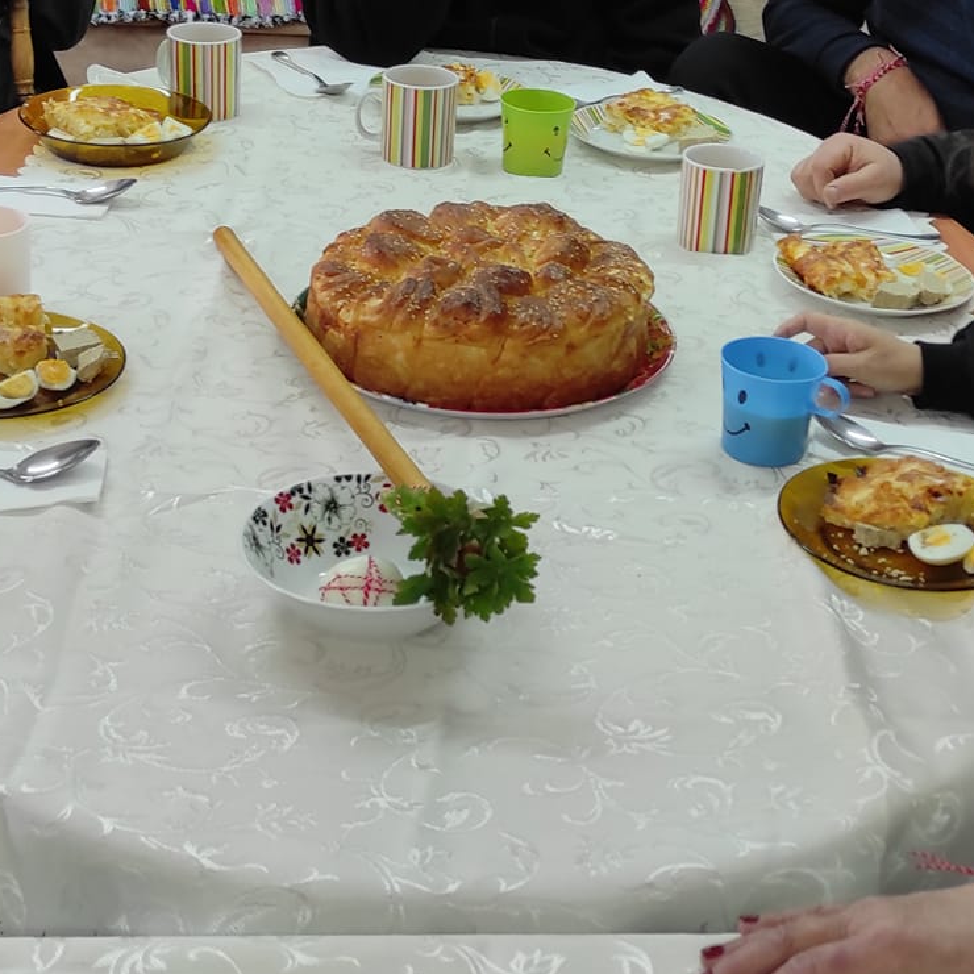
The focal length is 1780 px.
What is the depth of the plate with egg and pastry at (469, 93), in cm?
232.6
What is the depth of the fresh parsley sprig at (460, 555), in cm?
119.4
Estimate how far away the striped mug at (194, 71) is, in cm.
218.4
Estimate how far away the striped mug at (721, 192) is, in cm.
190.5
